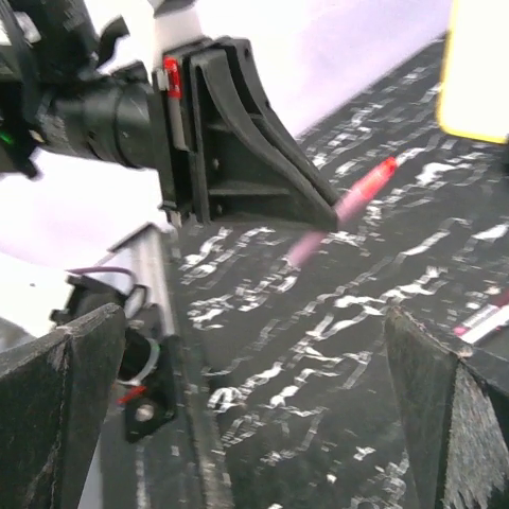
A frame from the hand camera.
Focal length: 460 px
Input: For alignment with the dusky pink pen at (367, 186), what lateral step should the arm take? A rough figure will do.
Output: 6cm right
Input: which way to nudge the arm for the white pen at (505, 315), left or right
Output: right
